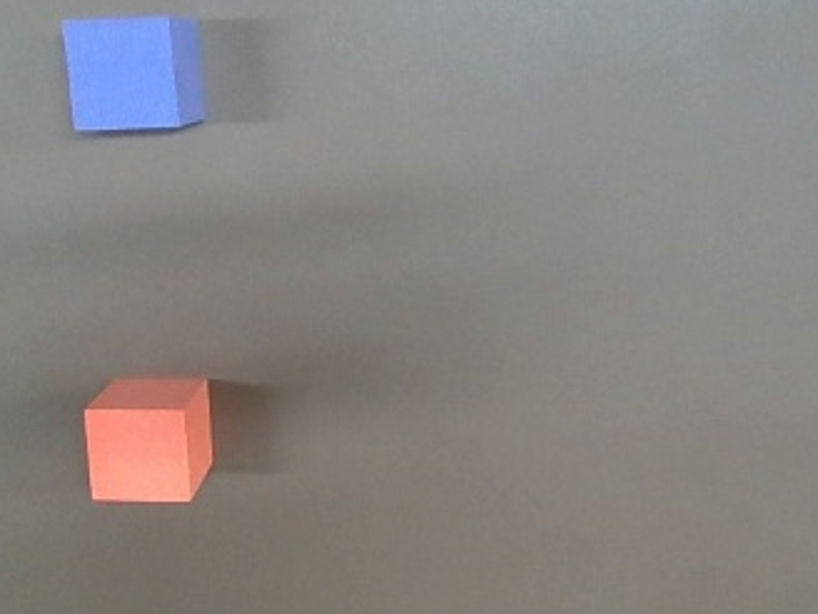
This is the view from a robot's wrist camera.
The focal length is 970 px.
<question>Panning which way, right or left, would carry the blue block at 135,71 out of view before it ever reaches the centre?</question>
<answer>right</answer>
<question>To slide the orange block at 150,453 toward the centre of the photo, which side of it should you push on, left or right?</question>
<answer>left</answer>
<question>To put the blue block at 135,71 dead centre, is aiming the camera a bit more to the left the correct fix?</question>
<answer>yes</answer>
<question>If the orange block at 150,453 were pushed to the left in the image, would it end up nearer the photo's centre?</question>
<answer>no</answer>
